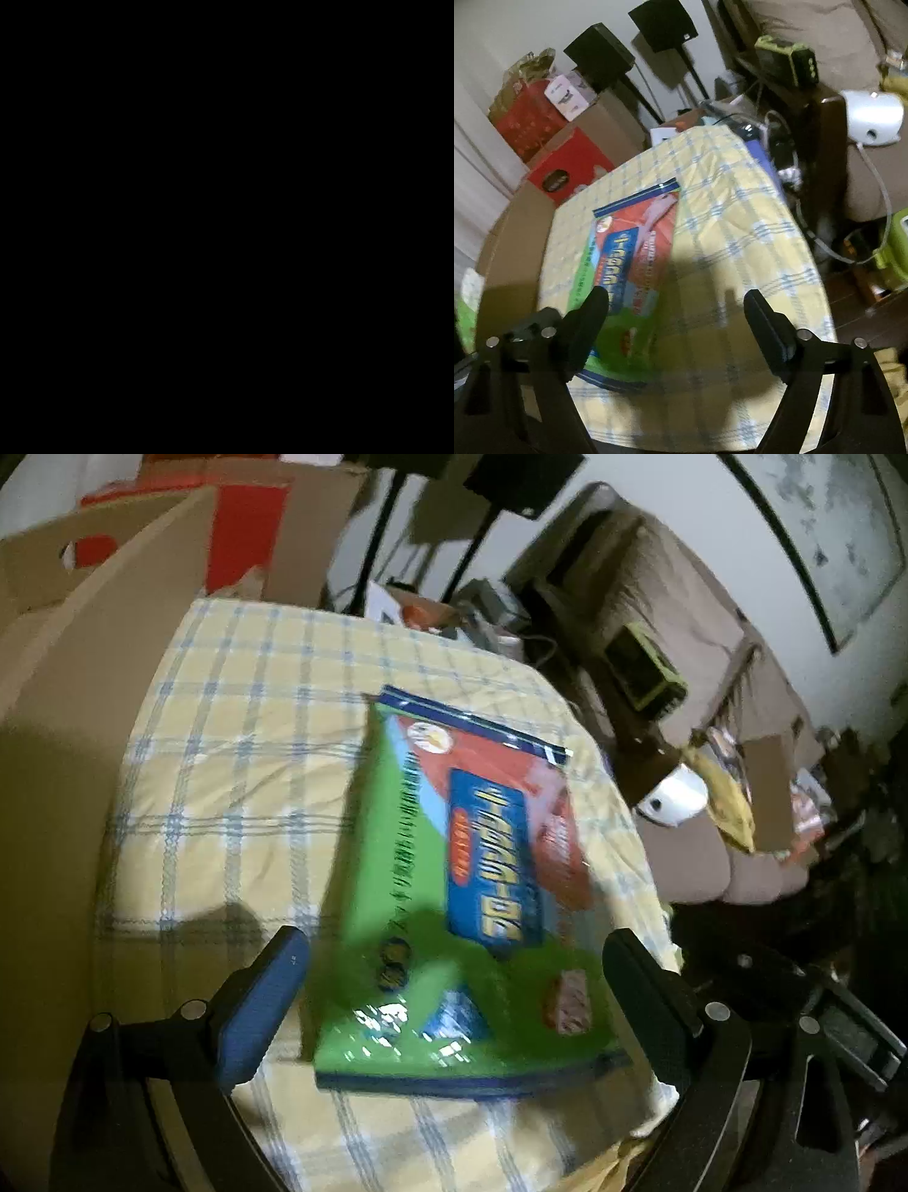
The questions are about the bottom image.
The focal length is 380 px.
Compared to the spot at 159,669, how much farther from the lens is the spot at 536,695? ~16.0 cm
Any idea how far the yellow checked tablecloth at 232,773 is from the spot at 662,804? ~67.5 cm
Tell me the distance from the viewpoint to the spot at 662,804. ~62.1 cm
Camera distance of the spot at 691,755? ~88.9 cm
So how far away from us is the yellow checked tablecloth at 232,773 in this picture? ~15.9 cm
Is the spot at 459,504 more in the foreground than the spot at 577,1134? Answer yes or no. no
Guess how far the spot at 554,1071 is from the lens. ~13.4 cm
